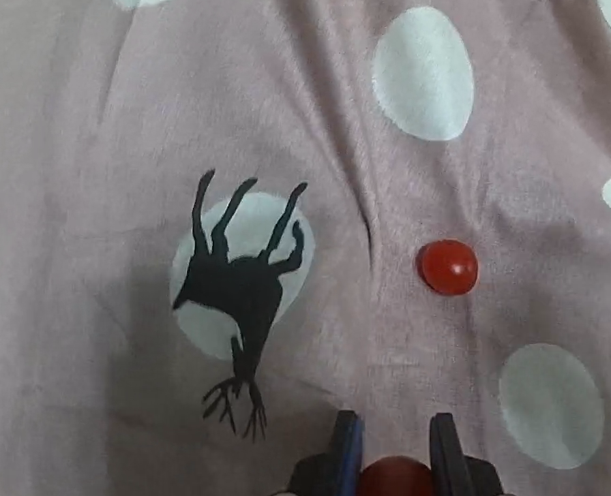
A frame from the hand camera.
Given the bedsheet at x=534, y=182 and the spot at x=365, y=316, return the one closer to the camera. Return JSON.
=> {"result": "spot at x=365, y=316"}
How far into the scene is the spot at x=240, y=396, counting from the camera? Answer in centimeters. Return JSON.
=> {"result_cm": 15.3}
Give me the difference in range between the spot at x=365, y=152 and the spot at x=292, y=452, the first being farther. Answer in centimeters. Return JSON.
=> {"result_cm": 5.8}
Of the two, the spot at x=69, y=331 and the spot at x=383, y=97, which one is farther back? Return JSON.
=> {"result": "spot at x=383, y=97"}
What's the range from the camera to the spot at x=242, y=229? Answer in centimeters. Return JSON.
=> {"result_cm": 17.7}
